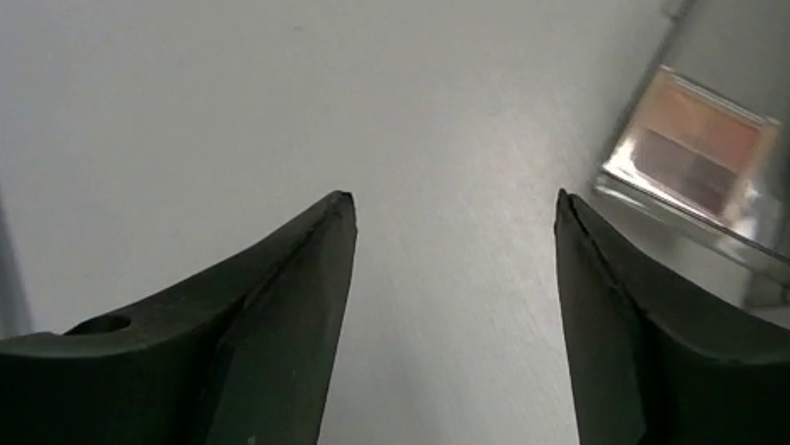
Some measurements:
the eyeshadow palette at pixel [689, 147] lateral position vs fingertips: right: 0.11 metres
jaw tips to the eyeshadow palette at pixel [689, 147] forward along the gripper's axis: 0.13 metres
